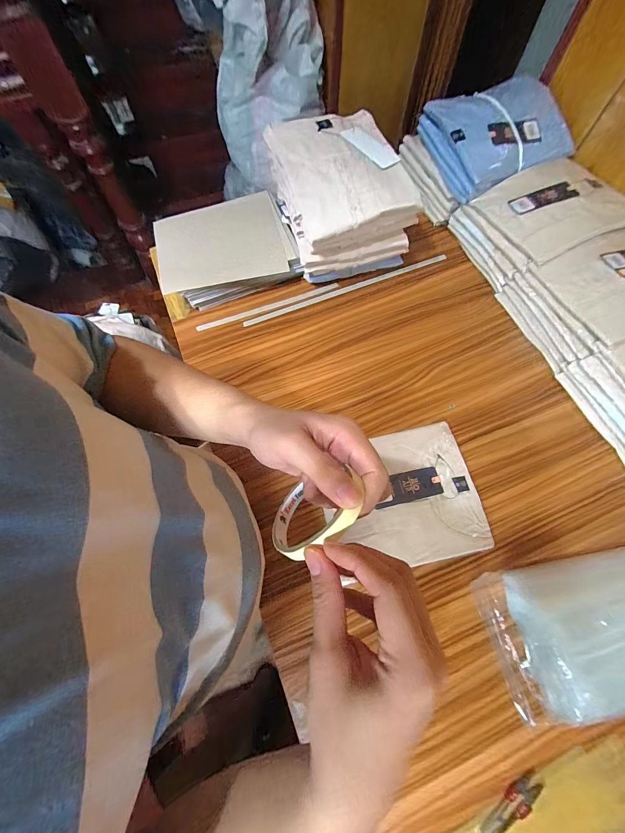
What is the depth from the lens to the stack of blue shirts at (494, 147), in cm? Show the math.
Opposite edges: (431, 159), (556, 103)
Physical size across the line of sight ≈ 29.0 cm
Size in the image = √((556 - 431)² + (159 - 103)²) = 137 px
Focal length ≈ 320 px
Distance = focal length · physical size / size in the image = 320 · 29.0 / 137 = 67.7 cm
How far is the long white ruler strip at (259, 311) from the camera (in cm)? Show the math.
Opposite edges: (197, 332), (337, 287)
Physical size across the line of sight ≈ 32.0 cm
Size in the image = √((337 - 197)² + (332 - 287)²) = 147 px
Distance = focal length · physical size / size in the image = 320 · 32.0 / 147 = 69.7 cm
